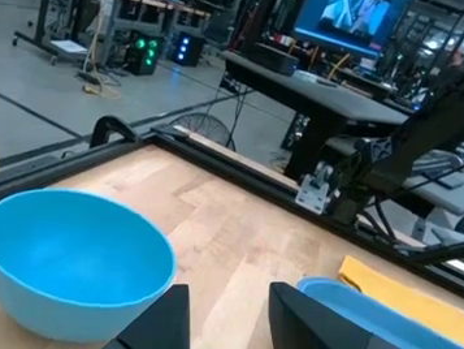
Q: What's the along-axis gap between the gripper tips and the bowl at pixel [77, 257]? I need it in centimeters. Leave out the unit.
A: 26.1
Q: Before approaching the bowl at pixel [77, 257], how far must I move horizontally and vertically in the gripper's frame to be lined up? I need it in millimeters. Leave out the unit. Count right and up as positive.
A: [-113, -108]
